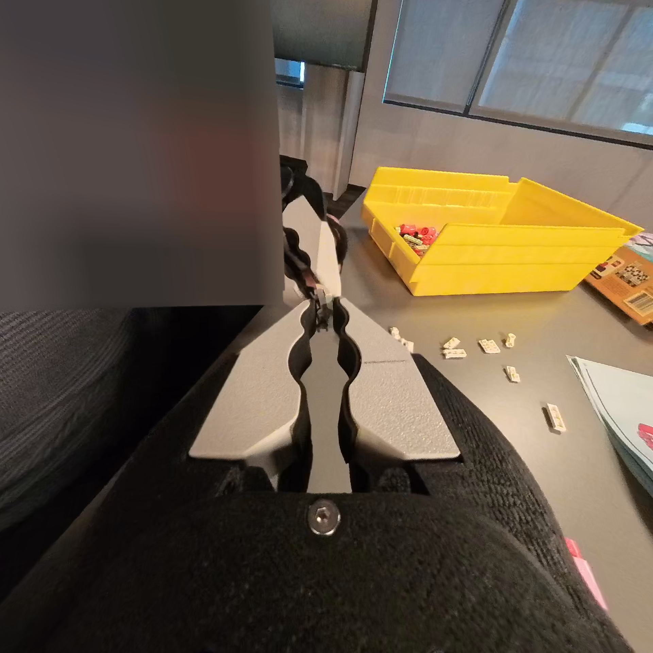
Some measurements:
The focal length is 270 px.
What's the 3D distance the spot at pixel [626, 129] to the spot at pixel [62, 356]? 348.3 cm
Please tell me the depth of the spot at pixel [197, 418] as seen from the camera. 7.3 cm
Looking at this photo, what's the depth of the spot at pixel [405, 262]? 33.7 cm
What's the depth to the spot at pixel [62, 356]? 19.7 cm
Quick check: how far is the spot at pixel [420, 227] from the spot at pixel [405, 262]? 20.1 cm
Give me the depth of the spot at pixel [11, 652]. 11.9 cm
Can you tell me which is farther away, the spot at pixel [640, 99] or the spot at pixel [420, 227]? the spot at pixel [640, 99]
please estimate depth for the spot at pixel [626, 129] 209.8 cm
